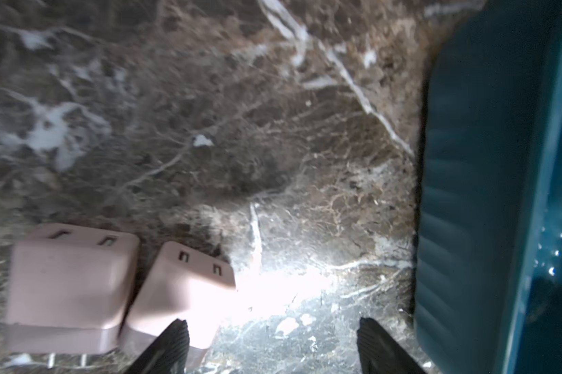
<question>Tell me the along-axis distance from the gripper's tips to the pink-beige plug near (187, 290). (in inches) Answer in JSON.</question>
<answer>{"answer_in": 0.5}</answer>
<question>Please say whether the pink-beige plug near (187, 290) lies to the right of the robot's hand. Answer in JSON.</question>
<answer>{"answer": false}</answer>
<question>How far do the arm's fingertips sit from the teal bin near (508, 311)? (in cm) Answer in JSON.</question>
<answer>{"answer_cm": 9.9}</answer>
